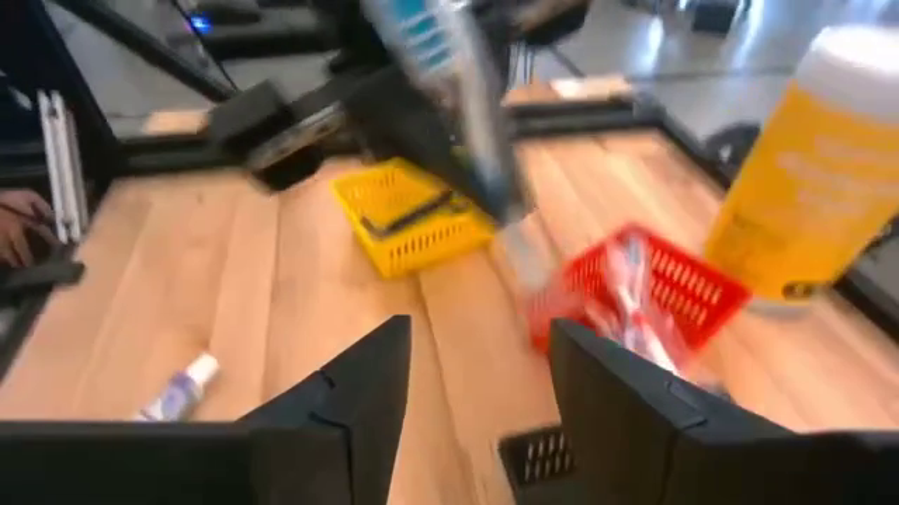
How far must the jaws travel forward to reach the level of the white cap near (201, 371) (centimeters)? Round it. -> Around 19cm.
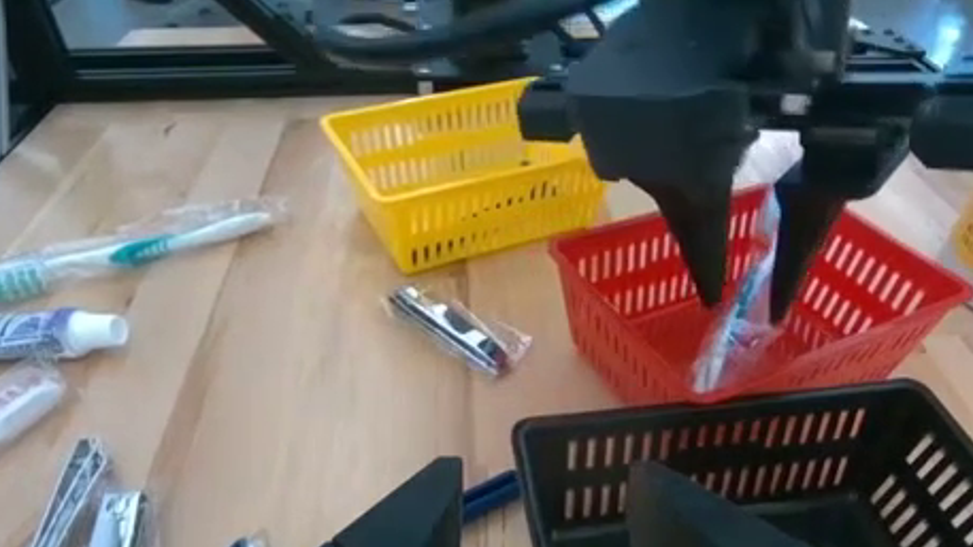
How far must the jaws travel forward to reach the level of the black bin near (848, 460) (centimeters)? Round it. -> Around 14cm.
